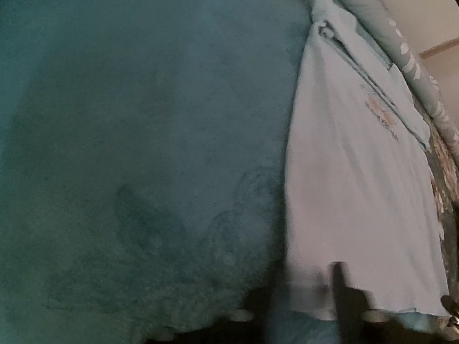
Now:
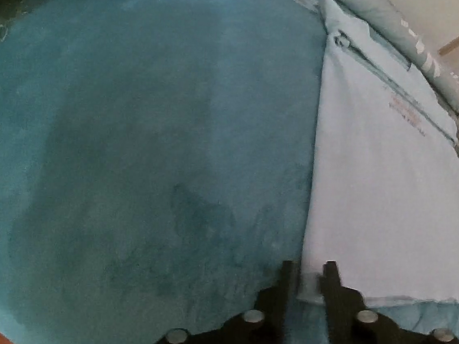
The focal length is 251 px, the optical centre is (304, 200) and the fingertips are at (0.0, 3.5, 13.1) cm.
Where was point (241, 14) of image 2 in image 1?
out of view
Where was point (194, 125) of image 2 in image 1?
[150, 120]
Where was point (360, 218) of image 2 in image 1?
[322, 228]
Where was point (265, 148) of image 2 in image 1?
[228, 147]
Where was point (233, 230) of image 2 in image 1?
[183, 240]
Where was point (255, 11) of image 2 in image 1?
out of view
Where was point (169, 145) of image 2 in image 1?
[120, 142]
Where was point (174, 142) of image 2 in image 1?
[125, 139]
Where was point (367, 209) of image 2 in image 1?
[331, 218]
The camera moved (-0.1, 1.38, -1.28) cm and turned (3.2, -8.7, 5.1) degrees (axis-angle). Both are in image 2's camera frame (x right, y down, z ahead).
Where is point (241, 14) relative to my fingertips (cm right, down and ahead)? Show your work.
Same point in image 1: out of view, so can't triangulate
Depth by eye ≈ 20.0 cm
Right of the camera ≈ -6.5 cm
Down from the camera ≈ -19.1 cm
From the fingertips = (right, down, depth) - fingertips = (-6.5, -19.1, 20.0) - (0.0, 3.5, 13.1) = (-6.5, -22.6, 6.9) cm
Would the fingertips close on that exact spot? no
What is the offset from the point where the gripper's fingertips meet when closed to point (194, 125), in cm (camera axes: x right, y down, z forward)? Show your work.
Same point in image 1: (150, 120)
Lens distortion: too large to triangulate
Depth by eye ≈ 12.7 cm
Right of the camera ≈ -6.2 cm
Down from the camera ≈ -4.2 cm
From the fingertips = (right, down, depth) - fingertips = (-6.2, -4.2, 12.7) - (0.0, 3.5, 13.1) = (-6.2, -7.7, -0.4) cm
Would the fingertips close on that exact spot? no
